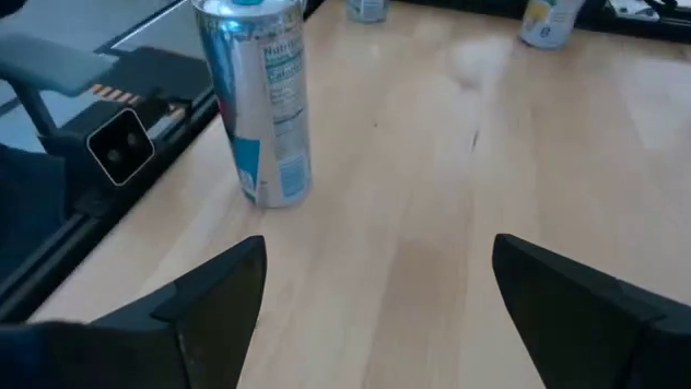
Guess how far the surface at (238, 287) is from the lens.
[A] 8 centimetres
[B] 5 centimetres
Answer: A
How far away does the surface at (443, 311) sit from the point where this was shot?
[A] 41 centimetres
[B] 21 centimetres
Answer: B
The surface at (208, 266) — depth?
[A] 6 centimetres
[B] 8 centimetres
Answer: B
Tell me the distance between the surface at (443, 311) and the surface at (546, 350).
[A] 8 centimetres
[B] 13 centimetres
[C] 20 centimetres
[D] 6 centimetres
Answer: B
